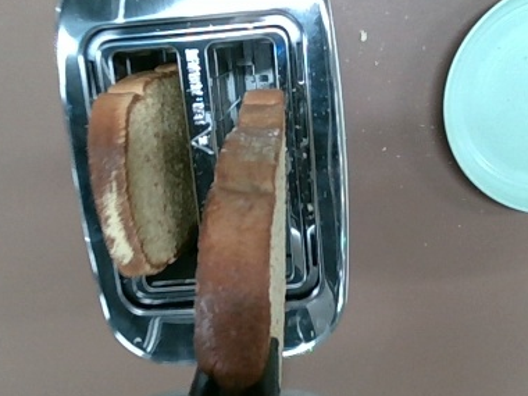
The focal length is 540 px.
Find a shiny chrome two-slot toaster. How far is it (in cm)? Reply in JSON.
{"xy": [231, 6], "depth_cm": 27.8}
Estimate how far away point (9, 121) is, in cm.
48.0
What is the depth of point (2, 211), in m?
0.50
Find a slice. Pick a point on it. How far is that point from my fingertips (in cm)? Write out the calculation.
Where the fingertips would meet: at (240, 367), depth: about 16.4 cm
Slice: at (138, 138), depth: about 26.8 cm
Forward = object depth - fingertip depth = 26.8 - 16.4 = 10.4 cm
Right of the fingertips: about -5.7 cm
Down from the fingertips: about -7.5 cm
Straight-line distance = sqrt(forward^2 + right^2 + down^2) = sqrt(10.4^2 + (-5.7)^2 + (-7.5)^2) = 14.0 cm
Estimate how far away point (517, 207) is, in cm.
46.6
